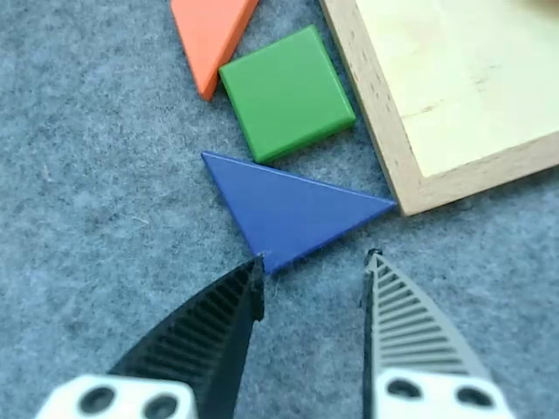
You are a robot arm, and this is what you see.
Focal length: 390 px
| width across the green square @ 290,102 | 3.4 cm |
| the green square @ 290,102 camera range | 12.6 cm |
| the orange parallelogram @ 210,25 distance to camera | 13.0 cm |
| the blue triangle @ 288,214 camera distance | 12.3 cm |
